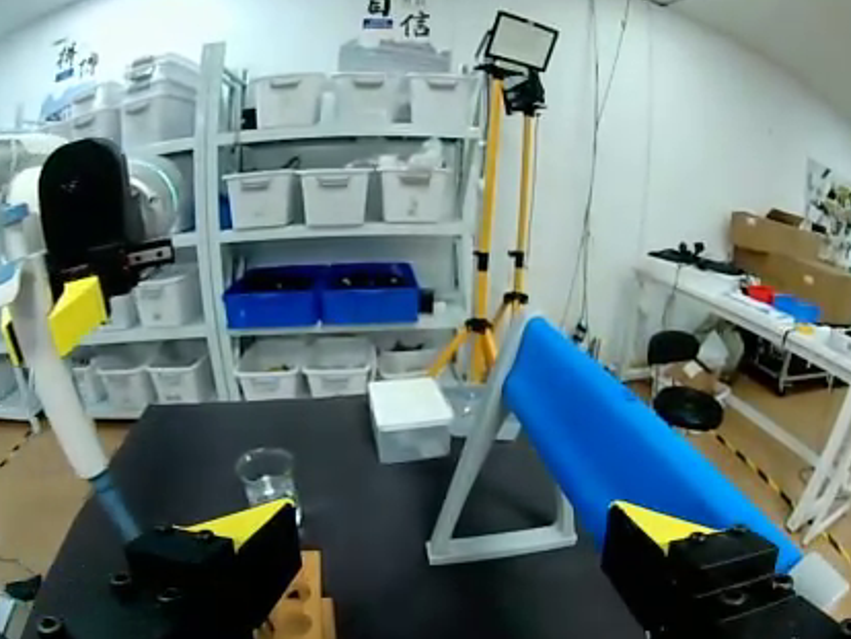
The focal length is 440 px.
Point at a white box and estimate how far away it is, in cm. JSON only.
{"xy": [412, 409], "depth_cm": 59.4}
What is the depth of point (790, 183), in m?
2.744
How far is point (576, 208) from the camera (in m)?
2.441
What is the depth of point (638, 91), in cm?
223.2
